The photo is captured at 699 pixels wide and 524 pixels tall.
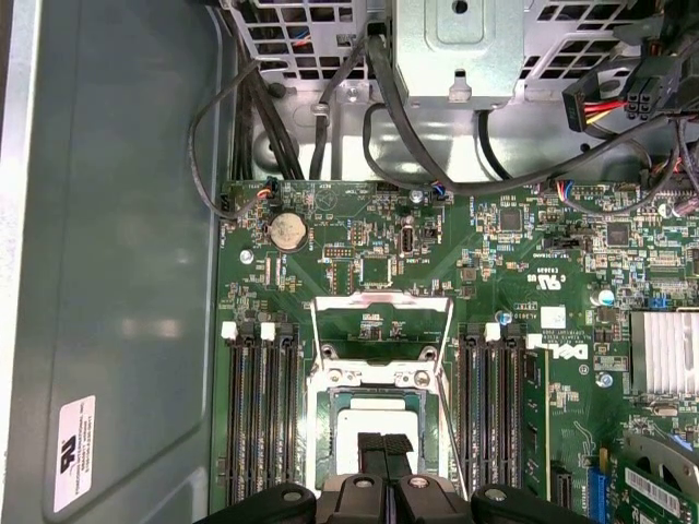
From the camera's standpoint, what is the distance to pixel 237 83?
23.4 centimetres

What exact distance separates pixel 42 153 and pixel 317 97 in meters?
0.182

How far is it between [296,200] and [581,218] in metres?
0.158

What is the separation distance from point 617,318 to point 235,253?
0.212 m

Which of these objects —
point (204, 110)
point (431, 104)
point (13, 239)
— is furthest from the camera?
point (204, 110)

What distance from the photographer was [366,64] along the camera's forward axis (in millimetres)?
241

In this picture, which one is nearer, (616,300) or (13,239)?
(13,239)

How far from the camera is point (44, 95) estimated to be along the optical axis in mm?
112

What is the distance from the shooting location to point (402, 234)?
22.8 centimetres

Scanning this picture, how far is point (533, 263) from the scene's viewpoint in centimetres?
23.5

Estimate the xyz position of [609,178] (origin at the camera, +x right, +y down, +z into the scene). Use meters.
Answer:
(0.153, -0.052, 0.251)

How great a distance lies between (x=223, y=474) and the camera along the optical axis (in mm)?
232

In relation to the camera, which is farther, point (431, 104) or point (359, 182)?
point (359, 182)

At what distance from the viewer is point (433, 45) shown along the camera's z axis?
0.535ft

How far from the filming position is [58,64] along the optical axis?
11.7 cm

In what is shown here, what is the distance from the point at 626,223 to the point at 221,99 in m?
0.228

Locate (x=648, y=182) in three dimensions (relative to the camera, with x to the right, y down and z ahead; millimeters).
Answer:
(161, -46, 230)

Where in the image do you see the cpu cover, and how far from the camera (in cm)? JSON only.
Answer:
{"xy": [381, 298], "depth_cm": 23.5}
